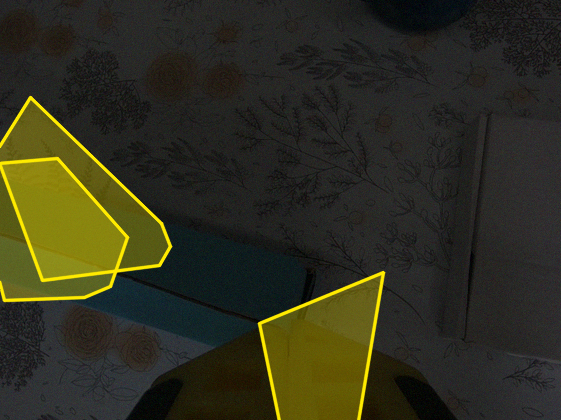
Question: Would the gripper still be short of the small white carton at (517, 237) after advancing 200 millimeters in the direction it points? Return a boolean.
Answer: false

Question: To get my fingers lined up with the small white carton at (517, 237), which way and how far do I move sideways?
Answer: right by 126 millimeters

